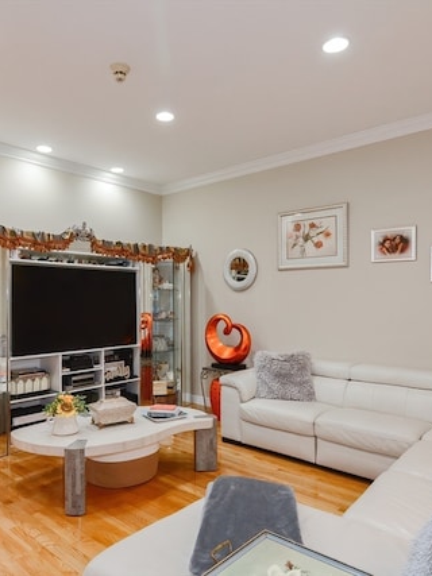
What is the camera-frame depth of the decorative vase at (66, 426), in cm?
305.7
